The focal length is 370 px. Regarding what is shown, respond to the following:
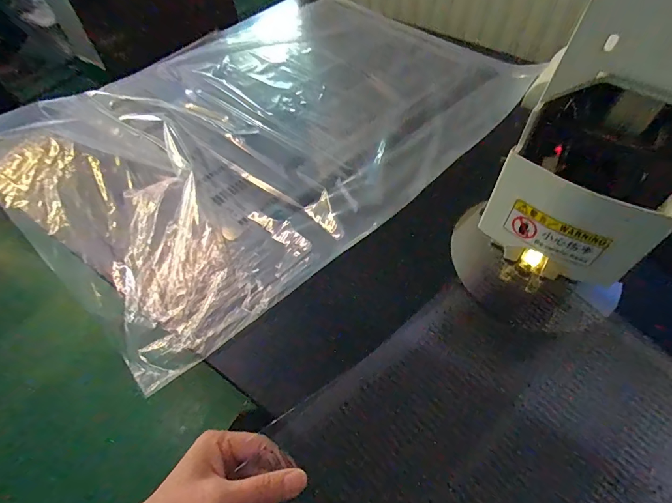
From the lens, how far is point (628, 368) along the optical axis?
0.314 meters

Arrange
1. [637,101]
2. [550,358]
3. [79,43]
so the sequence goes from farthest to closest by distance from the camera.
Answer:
[79,43], [550,358], [637,101]

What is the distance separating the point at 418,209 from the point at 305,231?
138 mm

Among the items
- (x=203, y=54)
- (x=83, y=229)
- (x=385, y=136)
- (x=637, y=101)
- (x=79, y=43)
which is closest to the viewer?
(x=637, y=101)

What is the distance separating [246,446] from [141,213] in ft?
0.977

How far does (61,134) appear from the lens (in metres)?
0.559

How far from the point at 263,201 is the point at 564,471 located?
39.1 centimetres

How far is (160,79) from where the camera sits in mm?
635

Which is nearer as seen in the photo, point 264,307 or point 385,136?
point 264,307

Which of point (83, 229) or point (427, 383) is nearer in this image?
point (427, 383)

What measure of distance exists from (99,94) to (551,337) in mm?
702

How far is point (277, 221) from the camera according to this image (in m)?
0.429

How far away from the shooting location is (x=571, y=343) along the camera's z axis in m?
0.329

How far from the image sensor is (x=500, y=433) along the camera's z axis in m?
0.288

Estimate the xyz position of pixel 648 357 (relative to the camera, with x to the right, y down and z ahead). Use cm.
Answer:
(28.9, 9.8, 31.9)

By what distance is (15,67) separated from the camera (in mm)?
1924

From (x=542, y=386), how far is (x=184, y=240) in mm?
378

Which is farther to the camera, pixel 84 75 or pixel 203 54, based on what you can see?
pixel 84 75

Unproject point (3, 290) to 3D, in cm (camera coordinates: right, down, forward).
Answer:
(-31.9, 3.9, 37.5)

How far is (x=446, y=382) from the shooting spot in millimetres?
312

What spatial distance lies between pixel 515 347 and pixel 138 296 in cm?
36.7

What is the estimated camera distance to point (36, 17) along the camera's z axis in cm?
208.2

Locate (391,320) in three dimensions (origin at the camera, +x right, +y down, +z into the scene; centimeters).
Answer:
(5.5, 6.7, 34.9)
